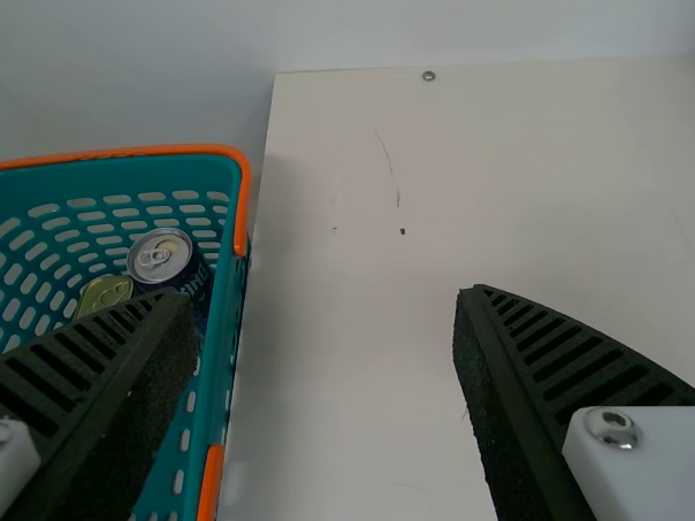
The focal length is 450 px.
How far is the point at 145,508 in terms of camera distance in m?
0.411

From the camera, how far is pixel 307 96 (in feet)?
1.582

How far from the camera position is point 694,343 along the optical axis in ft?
1.035

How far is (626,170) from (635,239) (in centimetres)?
7.6

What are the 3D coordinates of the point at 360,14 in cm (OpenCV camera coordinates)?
(1.3, -24.9, 45.0)

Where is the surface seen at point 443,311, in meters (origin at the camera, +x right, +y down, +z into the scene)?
(0.074, 0.039, 0.343)

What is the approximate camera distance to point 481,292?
11.4 cm

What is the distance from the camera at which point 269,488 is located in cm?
28.8

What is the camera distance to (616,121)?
17.07 inches

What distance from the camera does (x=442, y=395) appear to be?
0.311m

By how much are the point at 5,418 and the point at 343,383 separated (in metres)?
0.260

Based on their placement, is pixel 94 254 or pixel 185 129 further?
pixel 185 129

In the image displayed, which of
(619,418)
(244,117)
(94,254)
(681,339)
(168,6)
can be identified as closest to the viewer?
(619,418)

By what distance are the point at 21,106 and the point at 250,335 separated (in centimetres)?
44.8

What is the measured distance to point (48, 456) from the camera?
0.224 feet

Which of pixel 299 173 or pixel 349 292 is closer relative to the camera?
pixel 349 292

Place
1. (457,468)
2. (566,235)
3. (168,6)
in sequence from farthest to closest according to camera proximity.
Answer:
(168,6) → (566,235) → (457,468)

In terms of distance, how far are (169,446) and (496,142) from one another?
43.7 cm

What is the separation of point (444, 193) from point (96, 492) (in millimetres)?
366

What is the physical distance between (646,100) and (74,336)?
534 millimetres

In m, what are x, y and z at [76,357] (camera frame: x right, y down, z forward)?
(-0.055, 0.020, 0.091)

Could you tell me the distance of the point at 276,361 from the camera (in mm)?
332

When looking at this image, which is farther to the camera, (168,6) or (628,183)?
(168,6)
